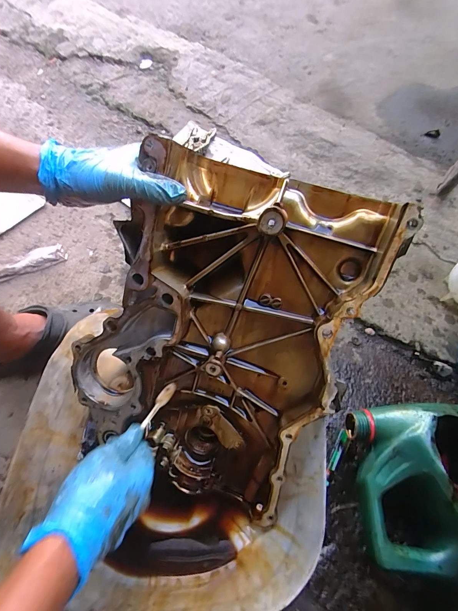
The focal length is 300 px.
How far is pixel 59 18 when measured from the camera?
996 mm

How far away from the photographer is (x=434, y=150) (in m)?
0.78

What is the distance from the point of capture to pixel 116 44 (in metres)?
0.96

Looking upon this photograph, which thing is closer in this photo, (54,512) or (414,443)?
(54,512)

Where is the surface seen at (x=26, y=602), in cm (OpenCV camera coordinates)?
(-13.1, 19.2, 19.6)

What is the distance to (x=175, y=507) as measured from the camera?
405mm

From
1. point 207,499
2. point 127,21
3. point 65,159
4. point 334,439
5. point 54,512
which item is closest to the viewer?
point 54,512

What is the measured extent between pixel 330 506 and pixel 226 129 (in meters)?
0.86

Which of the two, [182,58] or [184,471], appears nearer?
[184,471]

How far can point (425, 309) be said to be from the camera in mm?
578

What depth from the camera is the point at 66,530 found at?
230 millimetres

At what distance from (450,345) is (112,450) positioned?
561 mm

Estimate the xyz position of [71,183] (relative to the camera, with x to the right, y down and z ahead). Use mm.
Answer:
(-144, -112, 277)

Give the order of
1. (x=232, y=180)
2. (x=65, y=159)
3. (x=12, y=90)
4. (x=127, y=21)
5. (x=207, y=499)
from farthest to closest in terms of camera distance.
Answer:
(x=127, y=21), (x=12, y=90), (x=207, y=499), (x=232, y=180), (x=65, y=159)

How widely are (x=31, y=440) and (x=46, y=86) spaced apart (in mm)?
1064

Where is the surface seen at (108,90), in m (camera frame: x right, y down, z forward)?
(-0.353, -0.626, 0.885)

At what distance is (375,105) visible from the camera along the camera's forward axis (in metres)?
0.84

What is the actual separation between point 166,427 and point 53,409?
0.438 feet

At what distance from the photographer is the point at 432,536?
1.136 feet

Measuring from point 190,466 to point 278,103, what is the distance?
0.90 meters

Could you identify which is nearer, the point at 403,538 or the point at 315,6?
the point at 403,538

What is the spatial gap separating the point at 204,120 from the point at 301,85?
33.3 centimetres

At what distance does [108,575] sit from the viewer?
359mm
